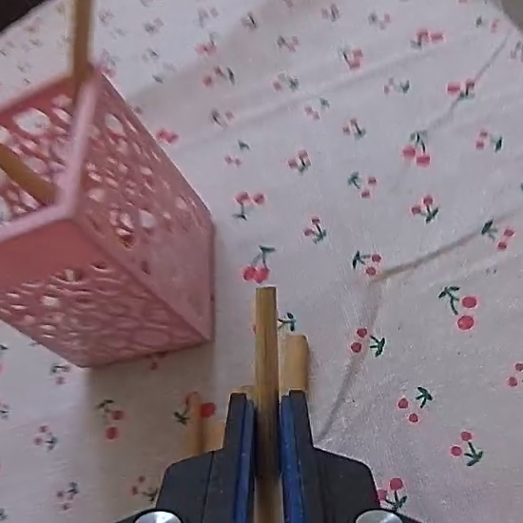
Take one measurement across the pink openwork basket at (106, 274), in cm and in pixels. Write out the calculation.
True span: about 9.3 cm
Edge pixels: (26, 334), (149, 132)
Span in pixels = sqrt((149 - 26)^2 + (334 - 132)^2) = 237 px
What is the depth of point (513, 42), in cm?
26.2
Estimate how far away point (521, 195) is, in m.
0.220
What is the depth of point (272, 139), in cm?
28.5
